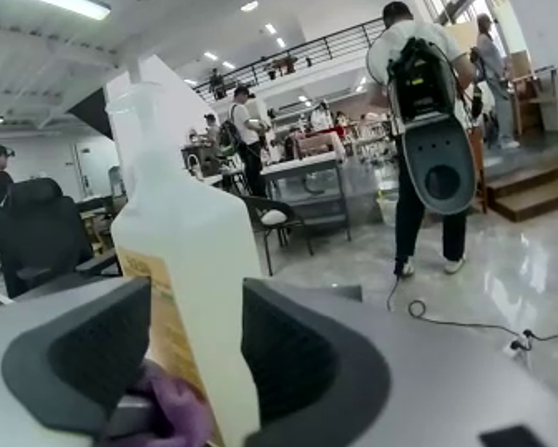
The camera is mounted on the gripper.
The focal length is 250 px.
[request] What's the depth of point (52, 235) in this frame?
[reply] 1.11 m
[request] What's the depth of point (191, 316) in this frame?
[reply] 0.14 m
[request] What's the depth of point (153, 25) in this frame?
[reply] 2.23 m
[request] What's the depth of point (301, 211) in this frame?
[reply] 2.68 m
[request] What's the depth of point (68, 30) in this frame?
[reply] 1.59 m
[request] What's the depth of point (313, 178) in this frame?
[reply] 2.63 m
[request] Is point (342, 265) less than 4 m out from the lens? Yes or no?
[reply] yes
